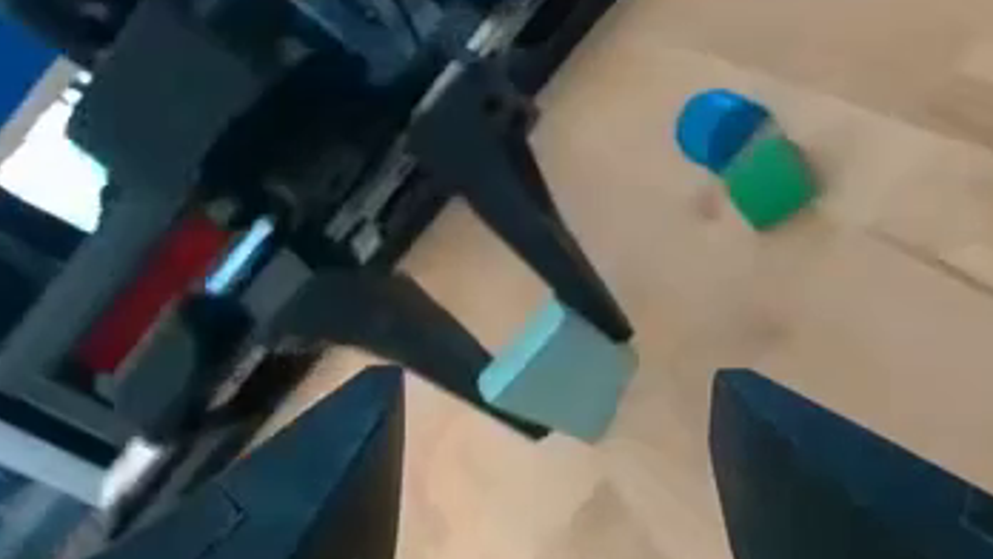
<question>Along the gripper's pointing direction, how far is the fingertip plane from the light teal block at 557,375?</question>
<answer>around 115 mm</answer>
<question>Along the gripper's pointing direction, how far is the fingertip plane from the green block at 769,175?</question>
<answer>around 276 mm</answer>
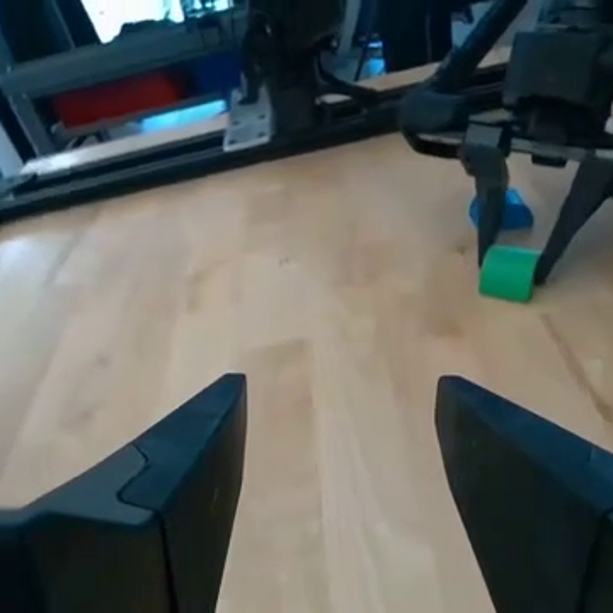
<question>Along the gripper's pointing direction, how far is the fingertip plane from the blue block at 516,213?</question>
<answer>around 294 mm</answer>
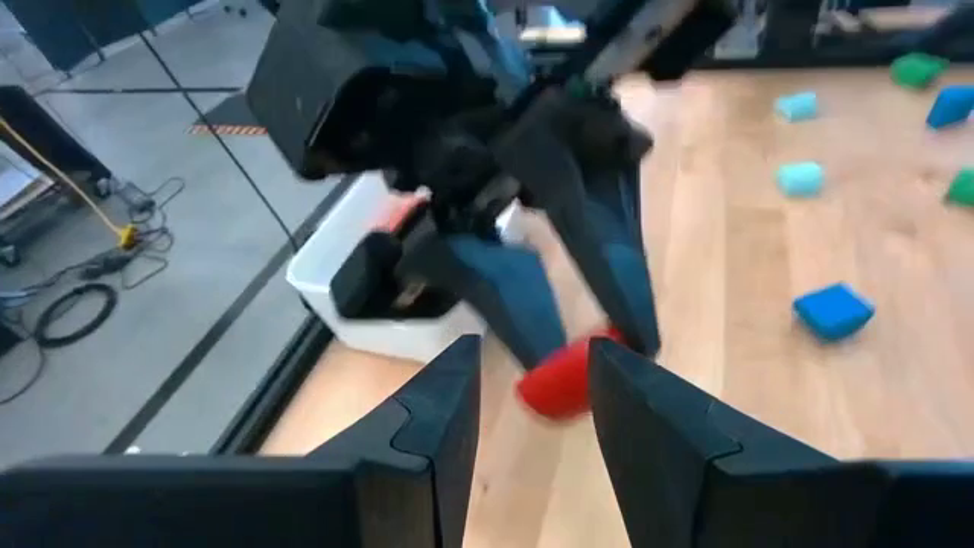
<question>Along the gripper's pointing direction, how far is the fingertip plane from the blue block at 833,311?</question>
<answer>around 206 mm</answer>
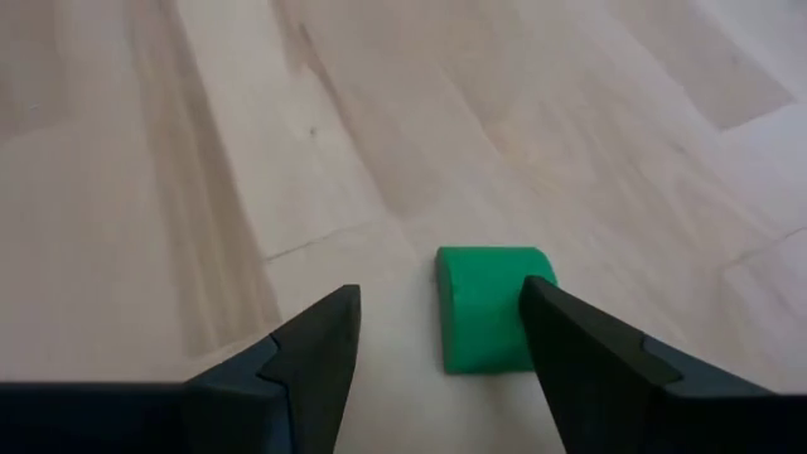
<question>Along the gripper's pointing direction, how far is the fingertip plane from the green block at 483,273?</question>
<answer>around 5 mm</answer>
